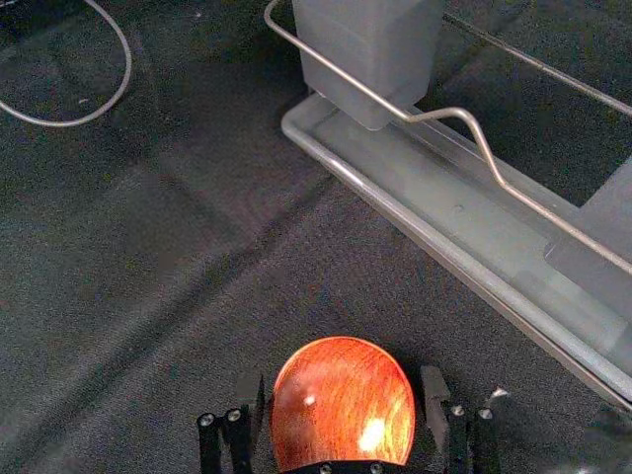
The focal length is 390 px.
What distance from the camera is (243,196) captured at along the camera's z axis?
24.5 cm

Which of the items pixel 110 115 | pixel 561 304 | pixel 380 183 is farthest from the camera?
pixel 110 115

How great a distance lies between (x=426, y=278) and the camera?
212mm

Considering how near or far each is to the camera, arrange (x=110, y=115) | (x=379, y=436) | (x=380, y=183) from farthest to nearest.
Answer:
(x=110, y=115) > (x=380, y=183) > (x=379, y=436)

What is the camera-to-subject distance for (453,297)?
20.7 centimetres

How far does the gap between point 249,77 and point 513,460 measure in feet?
0.937

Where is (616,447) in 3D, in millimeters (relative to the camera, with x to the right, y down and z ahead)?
(136, 95, 175)

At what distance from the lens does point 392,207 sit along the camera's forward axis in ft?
0.688

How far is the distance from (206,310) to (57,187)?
0.142m

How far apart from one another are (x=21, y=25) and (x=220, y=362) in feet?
1.155

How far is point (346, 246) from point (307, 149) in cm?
6.6

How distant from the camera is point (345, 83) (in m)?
0.190

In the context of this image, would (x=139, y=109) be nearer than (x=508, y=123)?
No

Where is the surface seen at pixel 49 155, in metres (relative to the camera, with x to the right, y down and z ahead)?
(-0.187, -0.058, 0.271)

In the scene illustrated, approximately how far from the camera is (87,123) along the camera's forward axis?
28.2 cm

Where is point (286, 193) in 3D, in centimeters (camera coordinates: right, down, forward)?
(-1.8, -2.8, 24.2)

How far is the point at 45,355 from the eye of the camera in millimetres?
212

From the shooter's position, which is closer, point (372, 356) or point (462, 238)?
point (372, 356)

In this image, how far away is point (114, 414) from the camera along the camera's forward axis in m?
0.197

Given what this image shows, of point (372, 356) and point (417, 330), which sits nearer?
point (372, 356)

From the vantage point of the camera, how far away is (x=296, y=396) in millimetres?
173

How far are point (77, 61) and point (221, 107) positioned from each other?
14.1 centimetres

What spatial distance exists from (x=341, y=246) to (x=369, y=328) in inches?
1.92
